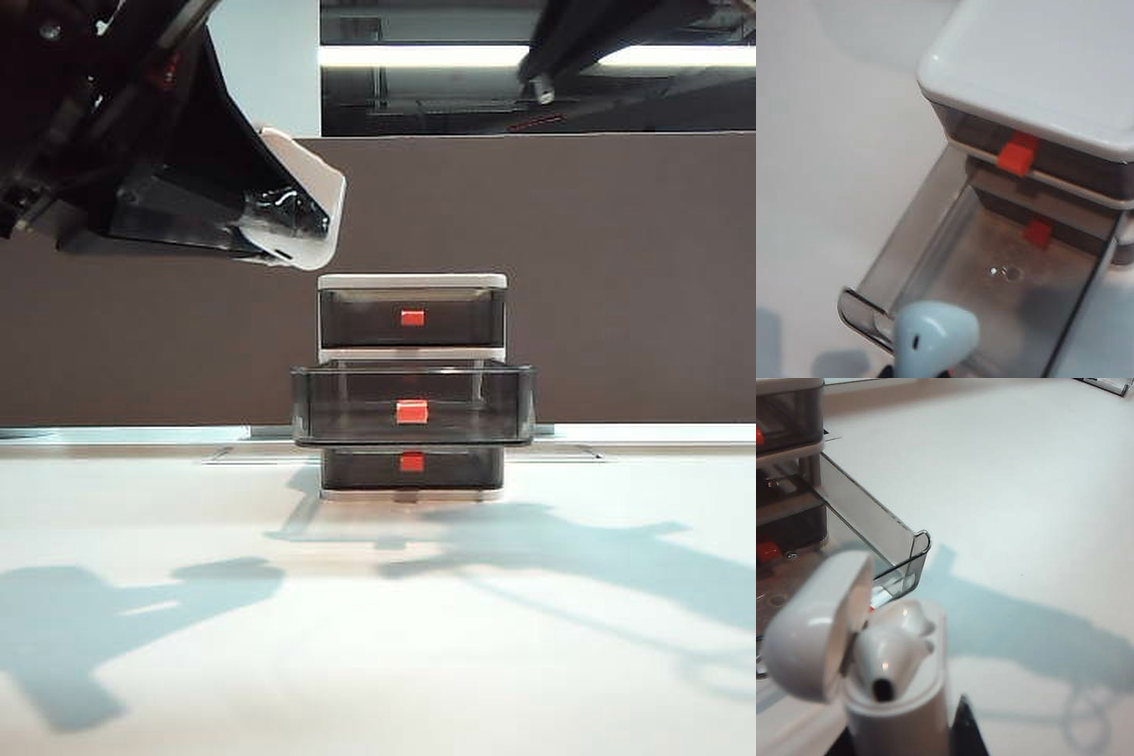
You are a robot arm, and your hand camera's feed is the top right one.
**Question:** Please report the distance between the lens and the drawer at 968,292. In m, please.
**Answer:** 0.362

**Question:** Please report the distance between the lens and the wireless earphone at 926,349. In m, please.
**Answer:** 0.089

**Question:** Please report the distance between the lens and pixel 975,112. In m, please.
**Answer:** 0.248

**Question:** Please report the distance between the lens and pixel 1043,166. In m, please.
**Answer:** 0.268

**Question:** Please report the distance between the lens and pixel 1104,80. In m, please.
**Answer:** 0.227

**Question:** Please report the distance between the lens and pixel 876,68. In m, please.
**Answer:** 0.505

